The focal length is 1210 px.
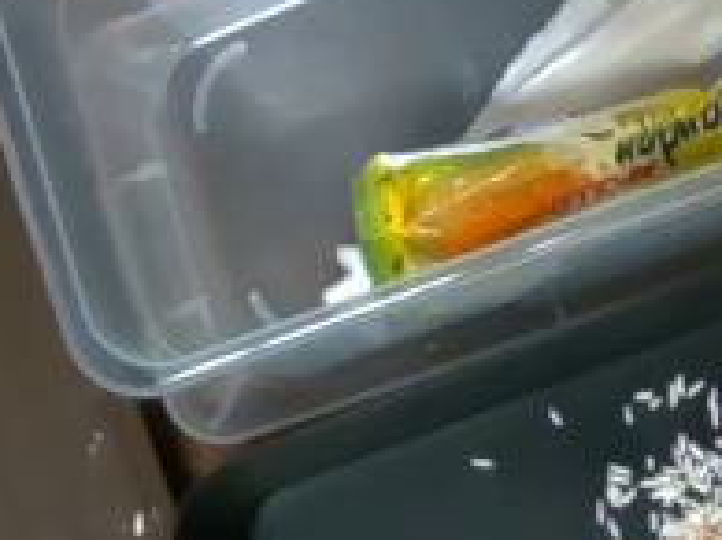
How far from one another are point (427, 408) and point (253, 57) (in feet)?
0.411

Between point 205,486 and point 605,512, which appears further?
point 205,486

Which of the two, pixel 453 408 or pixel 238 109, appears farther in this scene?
pixel 238 109

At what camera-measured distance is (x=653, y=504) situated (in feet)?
1.105

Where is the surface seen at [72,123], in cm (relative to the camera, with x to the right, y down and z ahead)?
(-7.2, -3.7, 32.1)

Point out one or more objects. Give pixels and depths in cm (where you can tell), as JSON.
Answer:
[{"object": "green-and-yellow wrapper", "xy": [597, 149], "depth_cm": 32.8}, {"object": "clear tub", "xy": [157, 120]}]

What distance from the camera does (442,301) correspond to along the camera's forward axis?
31.6cm

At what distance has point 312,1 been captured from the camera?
38.8 cm

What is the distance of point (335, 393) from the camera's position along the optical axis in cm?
36.3

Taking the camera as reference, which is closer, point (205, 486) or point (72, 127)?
point (72, 127)

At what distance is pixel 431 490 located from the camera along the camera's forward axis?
0.352m

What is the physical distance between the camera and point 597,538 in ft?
1.110

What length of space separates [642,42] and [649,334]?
8.4cm

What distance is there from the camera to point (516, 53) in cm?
37.0

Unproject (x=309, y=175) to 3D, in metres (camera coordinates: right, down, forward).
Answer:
(-0.014, -0.029, 0.379)

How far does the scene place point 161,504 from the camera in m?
0.372
